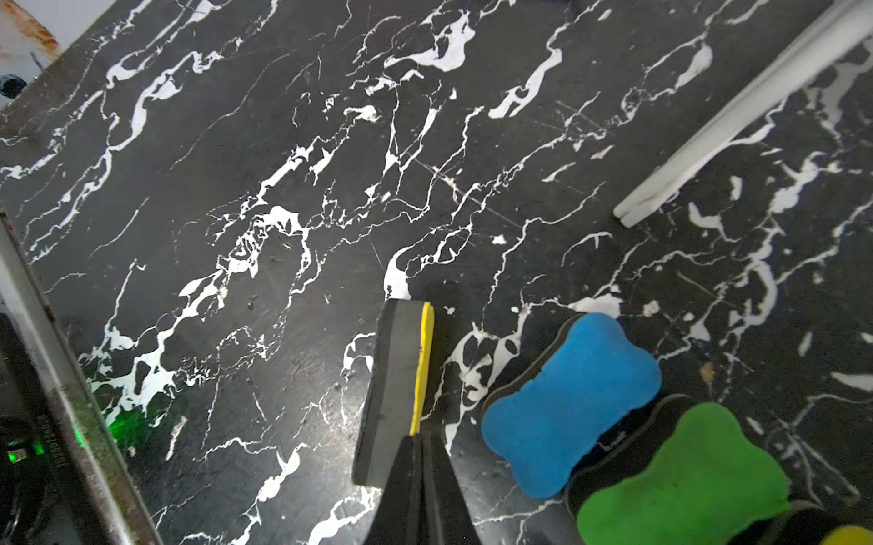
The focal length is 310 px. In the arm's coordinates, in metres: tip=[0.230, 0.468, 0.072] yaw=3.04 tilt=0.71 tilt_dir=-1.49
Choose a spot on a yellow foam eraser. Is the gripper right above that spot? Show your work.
Yellow foam eraser: at (401, 377)
Where the gripper would land: (425, 450)
Gap right in the image ~ -0.017 m
Gap up in the image ~ 0.017 m
Image right, in the arm's axes = (cos(yaw), sin(yaw)) = (cos(3.04), sin(3.04)) = (-0.995, 0.101)
Image up, in the arm's axes = (-sin(yaw), cos(yaw)) = (-0.101, -0.995)
Move = gap right * image right + gap up * image up = -0.017 * (-0.995, 0.101) + 0.017 * (-0.101, -0.995) = (0.015, -0.019) m
New position = tip + move = (0.230, 0.468) + (0.015, -0.019) = (0.245, 0.449) m
Length of the move = sqrt(0.015**2 + (-0.019)**2) = 0.024 m
Lined up (within 0.02 m)? 0.024 >= 0.02, so no
